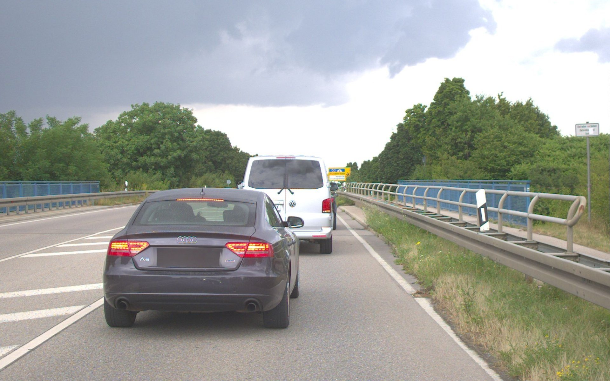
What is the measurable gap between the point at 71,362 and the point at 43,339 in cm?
132

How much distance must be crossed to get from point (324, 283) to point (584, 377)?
28.7 feet

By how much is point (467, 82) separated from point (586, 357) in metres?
59.8

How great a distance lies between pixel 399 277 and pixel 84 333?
7304 mm

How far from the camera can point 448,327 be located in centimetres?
1123

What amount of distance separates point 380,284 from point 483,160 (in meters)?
47.1

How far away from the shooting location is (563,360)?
7849mm

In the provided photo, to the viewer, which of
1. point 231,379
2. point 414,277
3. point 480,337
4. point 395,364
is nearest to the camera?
point 231,379

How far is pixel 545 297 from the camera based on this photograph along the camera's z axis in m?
11.0

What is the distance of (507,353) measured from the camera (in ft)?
29.8

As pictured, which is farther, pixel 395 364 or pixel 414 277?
pixel 414 277

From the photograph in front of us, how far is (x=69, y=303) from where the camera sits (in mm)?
13091

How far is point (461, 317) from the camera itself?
11570mm

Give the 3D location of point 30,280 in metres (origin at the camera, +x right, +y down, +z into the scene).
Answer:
(-3.96, 1.36, 15.81)

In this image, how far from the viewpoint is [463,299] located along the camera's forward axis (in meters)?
12.5

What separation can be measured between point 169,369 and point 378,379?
1.66m

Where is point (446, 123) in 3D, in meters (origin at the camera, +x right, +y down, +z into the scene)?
(8.58, -3.75, 65.01)

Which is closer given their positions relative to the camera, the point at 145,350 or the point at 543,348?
the point at 543,348

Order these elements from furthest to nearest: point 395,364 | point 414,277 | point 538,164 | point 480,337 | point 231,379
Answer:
point 538,164 → point 414,277 → point 480,337 → point 395,364 → point 231,379

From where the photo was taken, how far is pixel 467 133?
63.4 m

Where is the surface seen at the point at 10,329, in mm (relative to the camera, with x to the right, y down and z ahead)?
(-2926, 1418, 10897)

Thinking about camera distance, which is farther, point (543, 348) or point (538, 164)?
point (538, 164)

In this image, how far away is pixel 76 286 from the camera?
14988 mm
